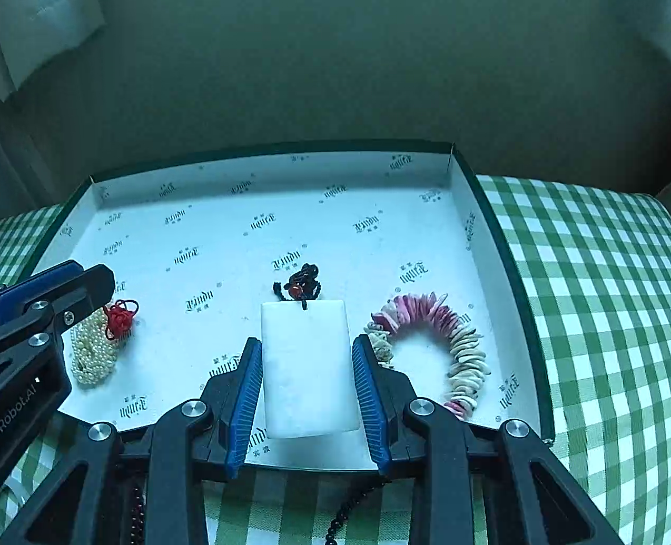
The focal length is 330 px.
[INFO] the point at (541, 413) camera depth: 10.6 centimeters
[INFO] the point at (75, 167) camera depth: 49.5 centimeters
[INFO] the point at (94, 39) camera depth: 29.1 centimeters
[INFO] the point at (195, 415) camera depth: 7.0 centimeters
